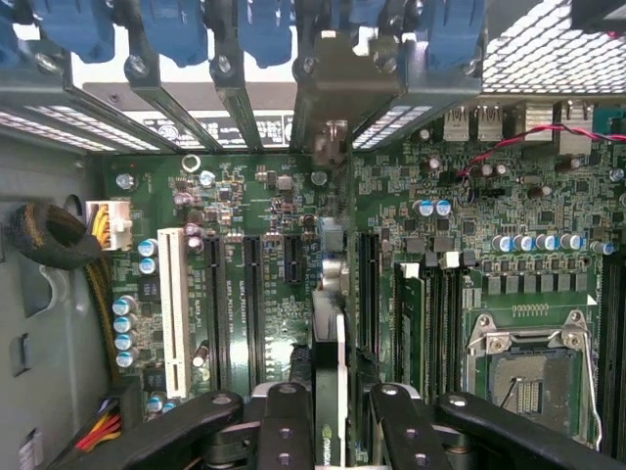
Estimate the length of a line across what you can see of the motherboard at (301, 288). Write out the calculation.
Actual size ≈ 27.6 cm
Endpoints: (112, 285), (604, 293)
Size in pixels = √((604 − 112)² + (293 − 285)²) = 492 px
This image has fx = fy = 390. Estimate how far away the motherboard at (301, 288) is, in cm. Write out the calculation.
Depth = focal length × actual size / size in pixels = 390 × 27.6 / 492 = 21.9 cm
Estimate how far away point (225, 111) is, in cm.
12.0
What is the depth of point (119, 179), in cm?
19.6
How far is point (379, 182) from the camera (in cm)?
20.7
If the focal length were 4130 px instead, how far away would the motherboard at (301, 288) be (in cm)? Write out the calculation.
Depth = focal length × actual size / size in pixels = 4130 × 27.6 / 492 = 231.7 cm
